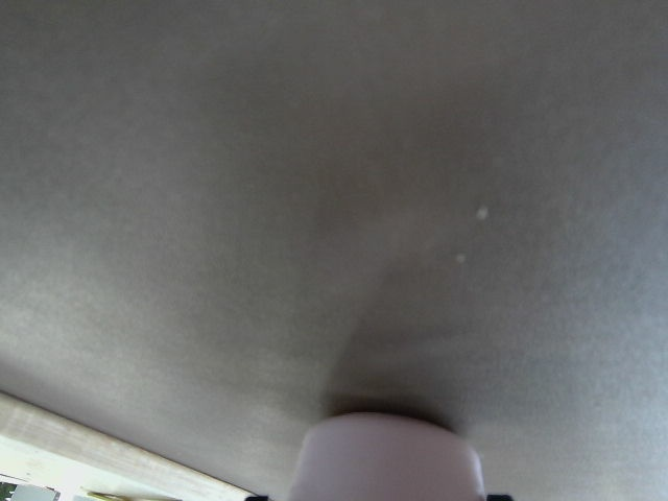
The picture puts the spot at (598, 261) at a depth of 0.072m.
From the viewpoint of this photo, the spot at (645, 463) is 0.143m away.
The spot at (640, 426) and the spot at (598, 261) sit about 0.075m from each other.
Of the pair the spot at (640, 426) and the spot at (97, 381), the one farther out is the spot at (97, 381).
The spot at (108, 429) is farther from the camera than the spot at (233, 116) by 0.194m.
The z-distance from the camera to the spot at (53, 99) is 0.065m.
